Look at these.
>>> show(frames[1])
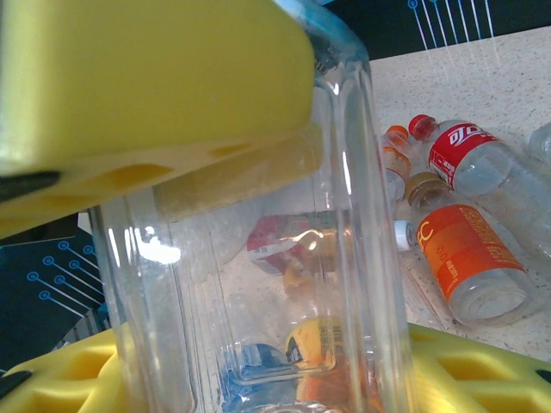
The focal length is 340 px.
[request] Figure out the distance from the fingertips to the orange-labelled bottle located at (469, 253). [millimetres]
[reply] 209 mm
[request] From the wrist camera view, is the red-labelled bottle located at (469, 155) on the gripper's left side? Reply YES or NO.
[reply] NO
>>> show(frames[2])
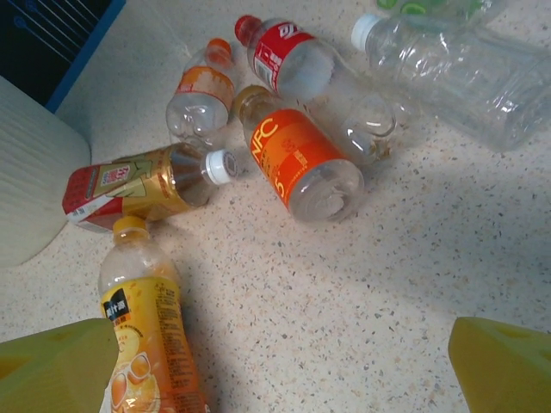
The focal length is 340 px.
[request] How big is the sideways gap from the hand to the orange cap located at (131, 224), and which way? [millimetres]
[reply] left 140 mm
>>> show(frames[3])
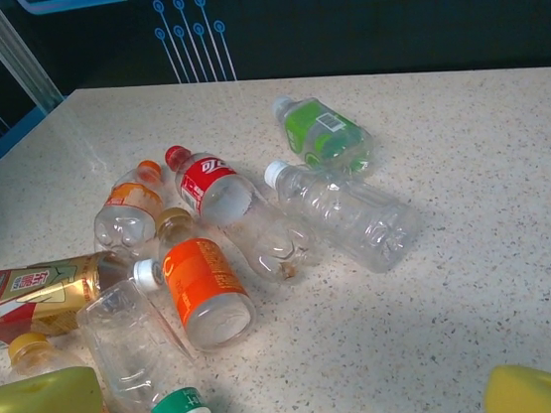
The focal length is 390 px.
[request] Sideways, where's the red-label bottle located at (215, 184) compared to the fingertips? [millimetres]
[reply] left 72 mm
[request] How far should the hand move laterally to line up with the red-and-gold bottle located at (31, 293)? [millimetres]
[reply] left 226 mm
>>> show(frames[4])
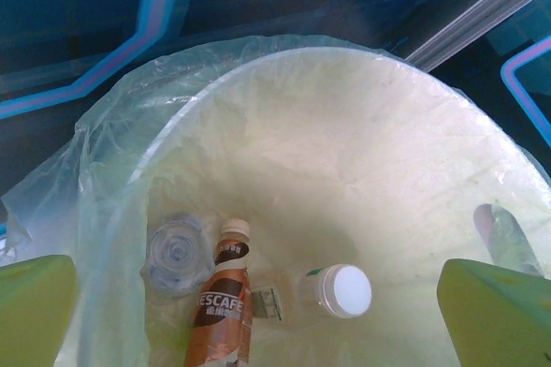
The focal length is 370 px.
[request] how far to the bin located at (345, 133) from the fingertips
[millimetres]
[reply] 186 mm
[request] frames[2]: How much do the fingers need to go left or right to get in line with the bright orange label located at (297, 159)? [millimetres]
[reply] right 12 mm
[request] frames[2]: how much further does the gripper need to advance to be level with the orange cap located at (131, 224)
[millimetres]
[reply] 210 mm
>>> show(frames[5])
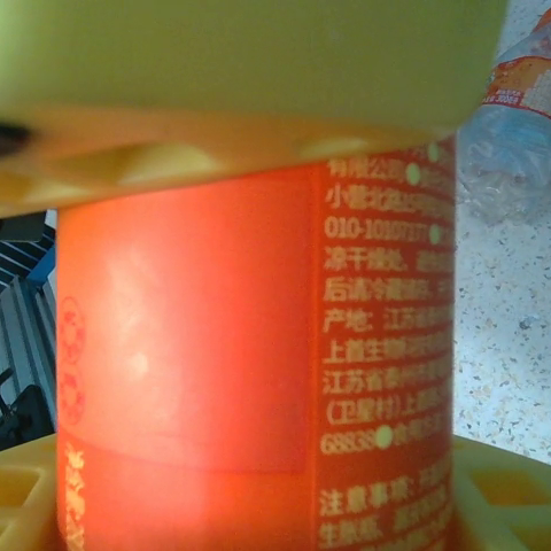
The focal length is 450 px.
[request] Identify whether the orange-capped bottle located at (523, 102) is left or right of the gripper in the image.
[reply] right
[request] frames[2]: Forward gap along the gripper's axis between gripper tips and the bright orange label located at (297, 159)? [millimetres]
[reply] 156 mm
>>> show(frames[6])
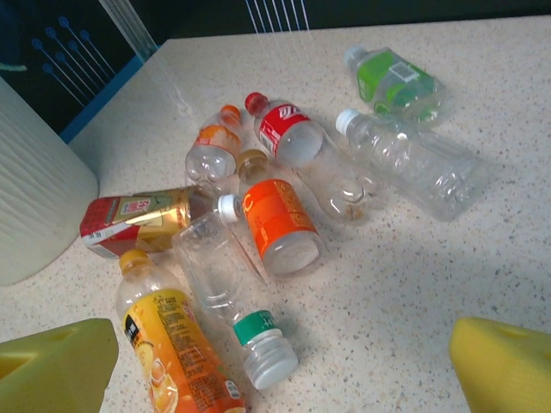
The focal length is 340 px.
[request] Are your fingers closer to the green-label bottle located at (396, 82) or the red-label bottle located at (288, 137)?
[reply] the red-label bottle
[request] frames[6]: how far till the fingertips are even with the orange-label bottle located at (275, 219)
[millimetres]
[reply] 199 mm
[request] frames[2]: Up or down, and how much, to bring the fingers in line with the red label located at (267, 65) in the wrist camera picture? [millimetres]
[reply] up 55 mm
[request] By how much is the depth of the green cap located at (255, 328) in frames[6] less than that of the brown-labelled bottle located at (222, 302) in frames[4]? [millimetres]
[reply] 88 mm
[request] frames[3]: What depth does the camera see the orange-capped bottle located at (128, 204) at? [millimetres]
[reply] 407 mm
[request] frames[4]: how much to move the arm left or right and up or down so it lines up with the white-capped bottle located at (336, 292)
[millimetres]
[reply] right 63 mm / down 161 mm
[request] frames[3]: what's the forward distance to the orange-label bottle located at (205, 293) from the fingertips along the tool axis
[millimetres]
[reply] 183 mm
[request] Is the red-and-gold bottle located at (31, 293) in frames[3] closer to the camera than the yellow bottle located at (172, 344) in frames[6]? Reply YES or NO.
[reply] NO
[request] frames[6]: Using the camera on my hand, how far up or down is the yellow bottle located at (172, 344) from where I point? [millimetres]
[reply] down 141 mm
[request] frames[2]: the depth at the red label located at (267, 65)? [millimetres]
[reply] 302 mm
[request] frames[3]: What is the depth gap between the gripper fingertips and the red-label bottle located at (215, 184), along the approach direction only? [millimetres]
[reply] 300 mm
